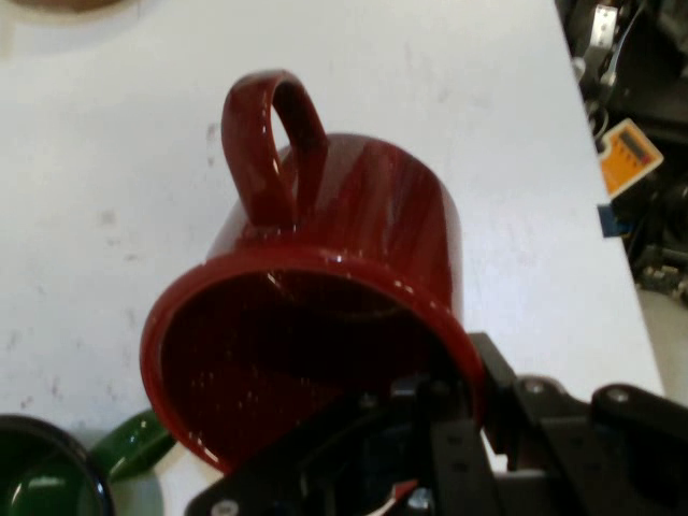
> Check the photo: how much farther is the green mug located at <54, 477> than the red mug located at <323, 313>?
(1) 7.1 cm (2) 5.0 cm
1
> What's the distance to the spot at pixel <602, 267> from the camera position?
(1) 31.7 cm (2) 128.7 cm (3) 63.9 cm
1
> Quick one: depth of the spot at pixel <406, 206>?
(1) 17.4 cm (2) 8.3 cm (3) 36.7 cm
1
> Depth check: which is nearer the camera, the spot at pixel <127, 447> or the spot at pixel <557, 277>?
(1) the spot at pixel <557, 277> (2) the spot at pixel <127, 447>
2
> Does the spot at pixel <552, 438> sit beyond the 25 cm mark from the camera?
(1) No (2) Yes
1
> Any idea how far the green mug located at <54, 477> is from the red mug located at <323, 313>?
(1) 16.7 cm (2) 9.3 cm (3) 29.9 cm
1
